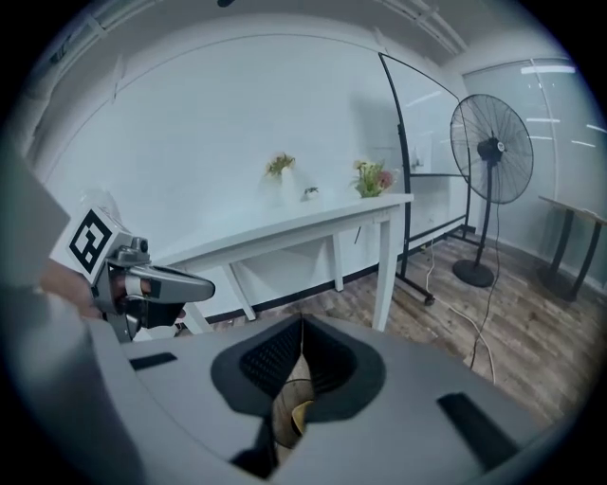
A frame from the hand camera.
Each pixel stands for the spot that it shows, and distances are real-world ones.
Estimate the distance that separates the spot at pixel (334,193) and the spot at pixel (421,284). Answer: 1019 mm.
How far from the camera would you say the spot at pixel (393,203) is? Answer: 395 mm.
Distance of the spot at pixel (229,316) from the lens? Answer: 1017 mm.
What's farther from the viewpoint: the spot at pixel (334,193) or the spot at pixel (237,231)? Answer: The spot at pixel (334,193).
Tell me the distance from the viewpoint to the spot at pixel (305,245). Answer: 1005 mm.
